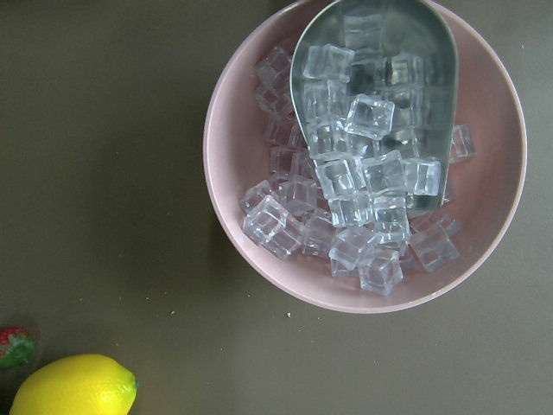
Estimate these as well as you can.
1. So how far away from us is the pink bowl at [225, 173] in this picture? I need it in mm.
269 mm.
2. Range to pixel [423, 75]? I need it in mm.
250 mm.
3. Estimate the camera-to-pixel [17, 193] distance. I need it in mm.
338 mm.
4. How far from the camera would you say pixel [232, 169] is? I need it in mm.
282 mm.
